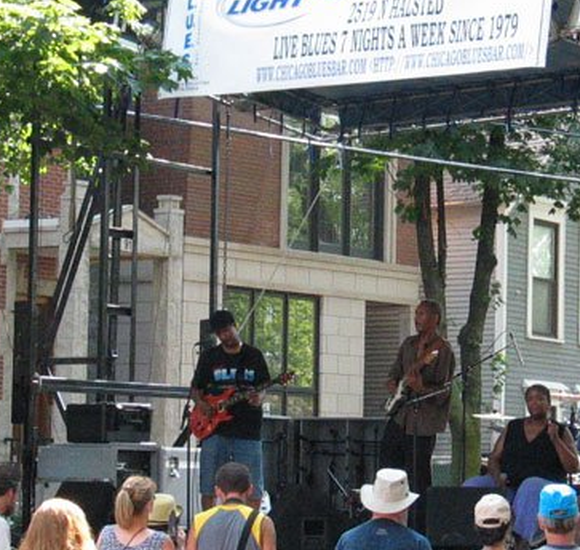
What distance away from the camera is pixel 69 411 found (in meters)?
15.1

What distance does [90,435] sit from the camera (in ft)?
49.1

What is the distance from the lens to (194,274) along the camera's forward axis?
90.7ft

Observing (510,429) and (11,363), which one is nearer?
(510,429)

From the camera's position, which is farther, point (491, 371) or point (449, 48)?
point (491, 371)

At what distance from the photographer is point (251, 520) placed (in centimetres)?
1010

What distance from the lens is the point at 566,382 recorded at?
34878mm

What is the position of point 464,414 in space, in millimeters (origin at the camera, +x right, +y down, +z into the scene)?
(2176, 1746, 22446)

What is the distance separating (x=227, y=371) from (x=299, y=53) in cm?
258

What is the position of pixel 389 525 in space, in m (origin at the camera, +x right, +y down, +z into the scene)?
(0.52, 1.31, 9.46)

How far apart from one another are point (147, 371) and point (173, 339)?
675mm

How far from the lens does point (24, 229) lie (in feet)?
85.9

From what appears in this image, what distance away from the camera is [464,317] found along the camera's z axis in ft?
110

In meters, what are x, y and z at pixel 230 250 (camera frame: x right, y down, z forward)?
(-0.94, -0.40, 28.63)

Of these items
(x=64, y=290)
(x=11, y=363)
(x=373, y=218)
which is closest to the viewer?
(x=64, y=290)

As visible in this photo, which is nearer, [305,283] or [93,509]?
[93,509]

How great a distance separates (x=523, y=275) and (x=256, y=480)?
2046cm

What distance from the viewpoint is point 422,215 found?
24562 millimetres

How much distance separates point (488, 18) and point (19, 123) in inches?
185

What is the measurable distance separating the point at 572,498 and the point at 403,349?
6.17 meters

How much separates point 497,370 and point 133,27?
657 inches

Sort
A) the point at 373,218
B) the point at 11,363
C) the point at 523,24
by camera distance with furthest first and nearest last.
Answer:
the point at 373,218 → the point at 11,363 → the point at 523,24

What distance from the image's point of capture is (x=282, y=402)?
29.5 m
